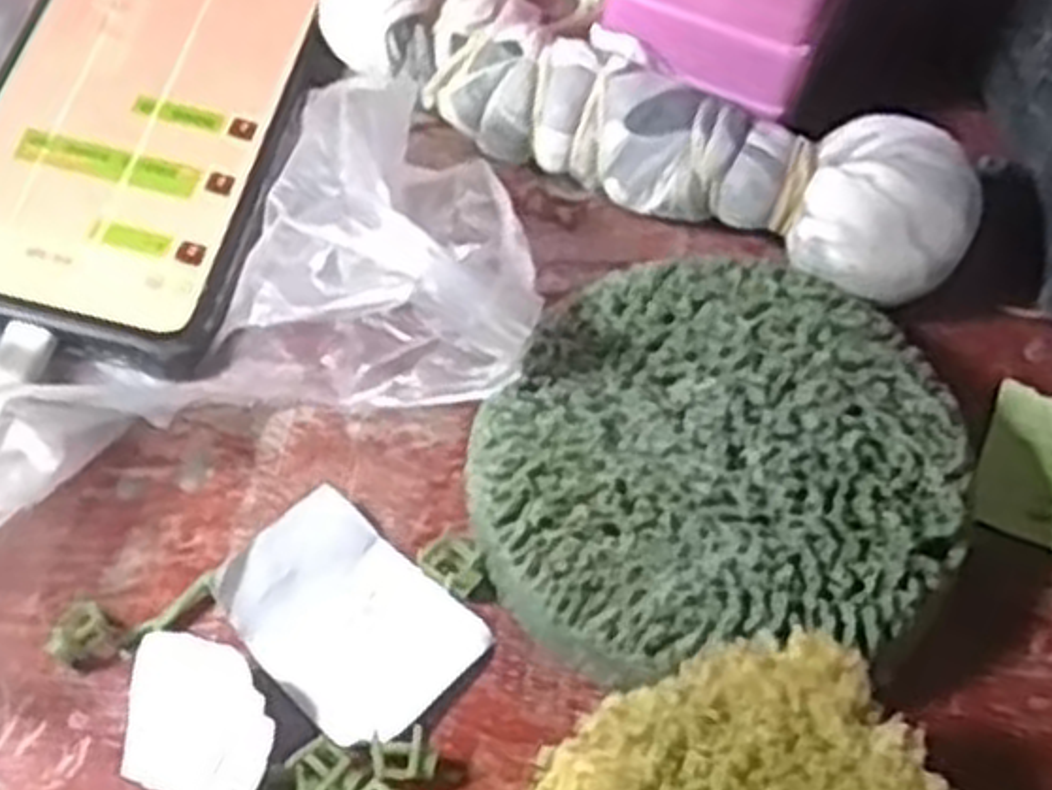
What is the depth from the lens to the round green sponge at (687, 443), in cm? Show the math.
Edges: (464, 468), (972, 468)
True size across the line of sight ~ 11.0 cm
Size in pixels = 972 - 464 = 508 px
Focal length ~ 1350 px
Depth = focal length * true size / size in pixels = 1350 * 11.0 / 508 = 29.2 cm
